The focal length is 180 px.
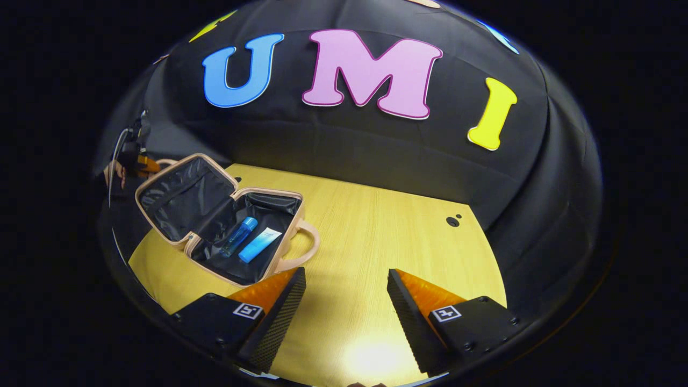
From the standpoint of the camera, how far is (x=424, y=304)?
0.078 metres

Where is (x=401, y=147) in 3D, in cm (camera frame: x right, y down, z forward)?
(17.8, -18.2, 50.2)

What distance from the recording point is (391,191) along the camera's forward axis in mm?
666

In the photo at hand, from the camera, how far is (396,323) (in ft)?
0.810

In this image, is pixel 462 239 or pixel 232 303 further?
pixel 462 239

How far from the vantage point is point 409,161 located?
1.767 feet

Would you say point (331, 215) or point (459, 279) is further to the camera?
point (331, 215)

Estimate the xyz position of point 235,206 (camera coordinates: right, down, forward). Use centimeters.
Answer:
(-33.7, 3.0, 44.9)

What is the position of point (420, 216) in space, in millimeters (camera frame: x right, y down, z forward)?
(258, 73, 551)

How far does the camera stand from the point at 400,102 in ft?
1.270

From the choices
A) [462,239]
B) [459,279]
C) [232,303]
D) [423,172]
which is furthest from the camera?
[423,172]

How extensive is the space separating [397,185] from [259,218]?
0.503 m

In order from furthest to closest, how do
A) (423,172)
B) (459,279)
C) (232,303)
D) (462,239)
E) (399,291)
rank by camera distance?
1. (423,172)
2. (462,239)
3. (459,279)
4. (399,291)
5. (232,303)

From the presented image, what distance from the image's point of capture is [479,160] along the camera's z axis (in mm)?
464

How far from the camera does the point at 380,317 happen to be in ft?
0.859

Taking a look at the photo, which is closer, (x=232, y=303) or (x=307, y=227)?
(x=232, y=303)

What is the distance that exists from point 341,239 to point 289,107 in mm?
472

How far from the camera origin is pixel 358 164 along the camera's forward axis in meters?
0.590

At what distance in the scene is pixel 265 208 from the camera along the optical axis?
1.622 feet

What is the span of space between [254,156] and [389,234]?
61.1cm

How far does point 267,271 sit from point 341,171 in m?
0.468

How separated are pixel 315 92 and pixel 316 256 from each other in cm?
50.3

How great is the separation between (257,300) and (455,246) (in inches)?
21.55
